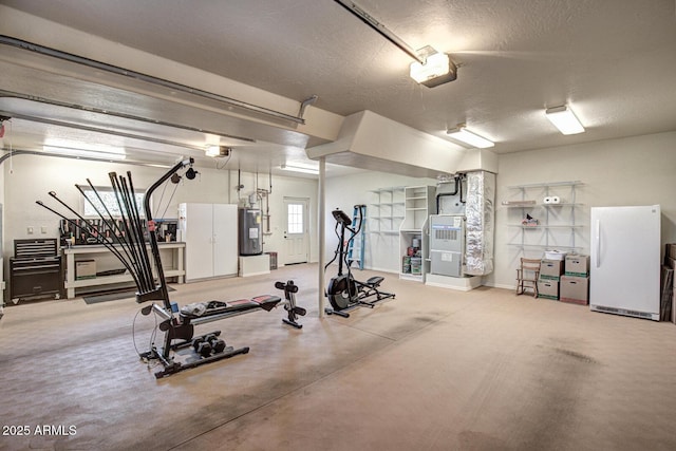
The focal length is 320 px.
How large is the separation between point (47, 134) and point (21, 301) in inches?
112

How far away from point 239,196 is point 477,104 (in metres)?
6.41

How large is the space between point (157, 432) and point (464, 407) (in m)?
2.20

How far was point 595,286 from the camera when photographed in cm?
492

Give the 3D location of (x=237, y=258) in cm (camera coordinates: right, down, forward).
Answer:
(-248, 80, 779)

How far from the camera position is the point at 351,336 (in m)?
3.89

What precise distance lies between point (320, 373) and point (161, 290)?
173 cm

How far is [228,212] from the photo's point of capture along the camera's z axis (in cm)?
760

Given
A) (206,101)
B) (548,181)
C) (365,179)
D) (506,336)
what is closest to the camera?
(206,101)

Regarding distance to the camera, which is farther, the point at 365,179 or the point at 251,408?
the point at 365,179

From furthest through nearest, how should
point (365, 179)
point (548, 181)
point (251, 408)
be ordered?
point (365, 179)
point (548, 181)
point (251, 408)

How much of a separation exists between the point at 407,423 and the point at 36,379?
323 centimetres

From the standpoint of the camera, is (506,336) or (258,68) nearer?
(258,68)

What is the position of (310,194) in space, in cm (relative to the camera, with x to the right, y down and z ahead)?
(-90, -99, 1022)

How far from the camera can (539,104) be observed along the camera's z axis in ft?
12.2

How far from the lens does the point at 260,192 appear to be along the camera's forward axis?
28.8 feet

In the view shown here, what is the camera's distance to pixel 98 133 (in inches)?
180

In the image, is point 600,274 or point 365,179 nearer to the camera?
point 600,274

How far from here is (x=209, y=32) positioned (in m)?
2.22

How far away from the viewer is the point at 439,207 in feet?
24.5

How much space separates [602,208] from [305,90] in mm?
4806

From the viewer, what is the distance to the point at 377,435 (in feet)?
6.90

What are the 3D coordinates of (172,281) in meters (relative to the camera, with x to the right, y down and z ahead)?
(-3.73, 1.26, 7.14)
